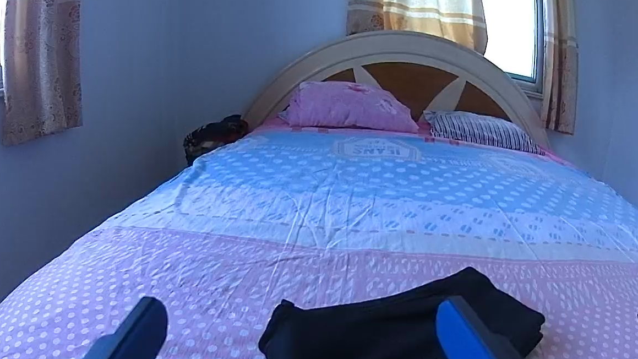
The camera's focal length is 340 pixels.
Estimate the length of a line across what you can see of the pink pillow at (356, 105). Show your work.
Physical span ≈ 57.4 cm
Edge pixels: (290, 102), (408, 108)
Apparent span = √((408 - 290)² + (108 - 102)²) = 118 px
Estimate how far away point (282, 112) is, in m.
1.67
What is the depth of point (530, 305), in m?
0.37
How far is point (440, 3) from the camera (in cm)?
162.8
